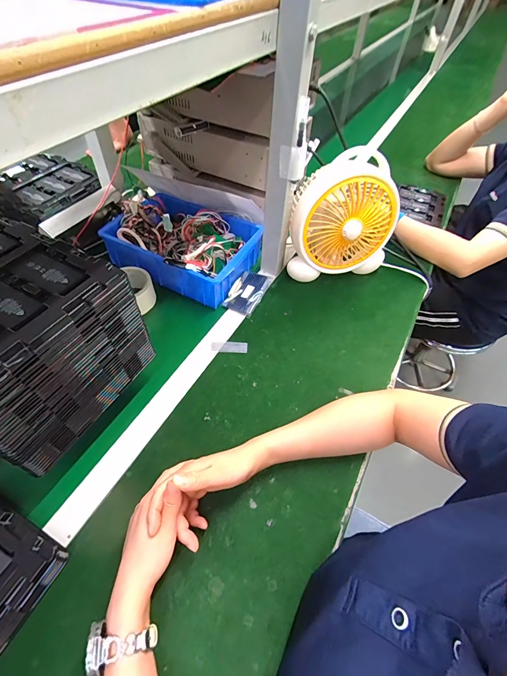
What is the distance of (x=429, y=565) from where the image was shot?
0.795ft

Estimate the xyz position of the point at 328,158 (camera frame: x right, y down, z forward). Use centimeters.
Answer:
(23.1, -55.6, 100.8)

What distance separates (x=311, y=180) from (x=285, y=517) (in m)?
0.586

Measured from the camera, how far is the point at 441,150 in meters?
0.960

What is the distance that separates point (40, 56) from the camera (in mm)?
211

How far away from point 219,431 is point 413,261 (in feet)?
1.918

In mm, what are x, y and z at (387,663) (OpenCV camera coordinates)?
(87, 212, 212)

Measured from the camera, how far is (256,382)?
56.0 cm

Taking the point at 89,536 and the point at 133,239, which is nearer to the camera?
the point at 89,536

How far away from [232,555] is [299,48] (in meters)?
0.665

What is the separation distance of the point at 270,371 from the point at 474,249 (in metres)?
0.566

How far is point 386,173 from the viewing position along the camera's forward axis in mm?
611

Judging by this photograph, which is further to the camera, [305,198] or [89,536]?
[305,198]

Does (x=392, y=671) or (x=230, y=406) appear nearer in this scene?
(x=392, y=671)

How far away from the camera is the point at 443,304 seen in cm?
96.4

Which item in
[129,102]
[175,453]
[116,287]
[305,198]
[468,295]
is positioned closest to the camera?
[129,102]

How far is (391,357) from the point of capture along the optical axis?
598mm

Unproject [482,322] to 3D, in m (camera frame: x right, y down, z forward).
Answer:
(0.673, -0.045, 0.957)

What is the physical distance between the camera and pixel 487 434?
314 mm

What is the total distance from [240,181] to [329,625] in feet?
2.547

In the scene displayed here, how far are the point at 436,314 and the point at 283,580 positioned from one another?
864 mm

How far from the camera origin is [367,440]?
0.454m

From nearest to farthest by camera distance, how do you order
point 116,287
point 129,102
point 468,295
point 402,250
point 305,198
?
point 129,102
point 116,287
point 305,198
point 402,250
point 468,295
